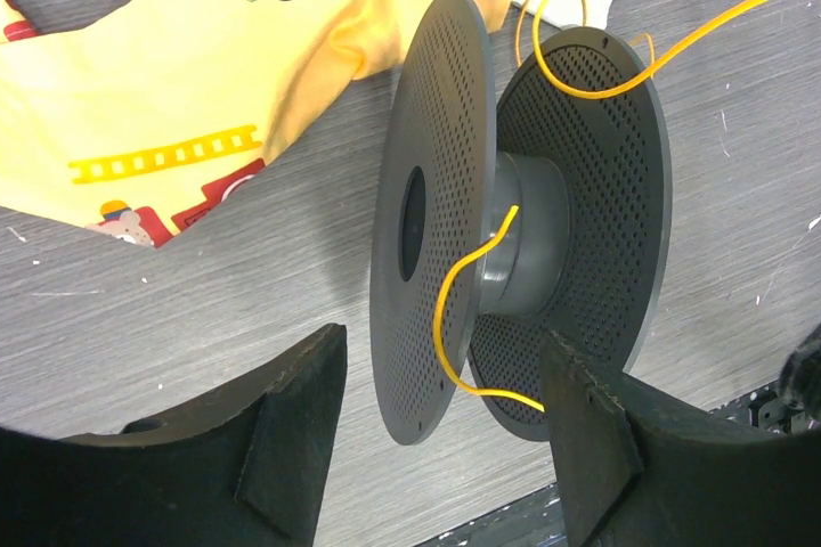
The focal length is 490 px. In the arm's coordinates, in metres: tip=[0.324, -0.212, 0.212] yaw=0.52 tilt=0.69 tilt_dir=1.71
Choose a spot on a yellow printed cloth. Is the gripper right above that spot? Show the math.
Yellow printed cloth: at (135, 111)
Going straight down, the gripper lands at: (407, 293)
Error right in the image ≈ -0.119 m
Error up in the image ≈ 0.076 m
Image right, in the arm's axes = (cos(yaw), sin(yaw)) = (cos(0.52), sin(0.52)) = (0.868, 0.497)
Image up, in the arm's axes = (-sin(yaw), cos(yaw)) = (-0.497, 0.868)
Move = error right * image right + error up * image up = -0.119 * (0.868, 0.497) + 0.076 * (-0.497, 0.868) = (-0.141, 0.007) m
New position = tip + move = (0.324, -0.212) + (-0.141, 0.007) = (0.183, -0.205) m
Distance to move = sqrt((-0.141)^2 + 0.007^2) = 0.141 m
Lined up (within 0.02 m)? 0.141 >= 0.02, so no
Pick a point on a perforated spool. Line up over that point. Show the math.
Perforated spool: at (601, 137)
Going straight down, the gripper lands at: (407, 293)
Error right in the image ≈ 0.078 m
Error up in the image ≈ 0.059 m
Image right, in the arm's axes = (cos(yaw), sin(yaw)) = (cos(0.52), sin(0.52)) = (0.868, 0.497)
Image up, in the arm's axes = (-sin(yaw), cos(yaw)) = (-0.497, 0.868)
Move = error right * image right + error up * image up = 0.078 * (0.868, 0.497) + 0.059 * (-0.497, 0.868) = (0.038, 0.090) m
New position = tip + move = (0.324, -0.212) + (0.038, 0.090) = (0.362, -0.122) m
Distance to move = sqrt(0.038^2 + 0.090^2) = 0.098 m
Lined up before moving (within 0.02 m)? 0.098 >= 0.02, so no
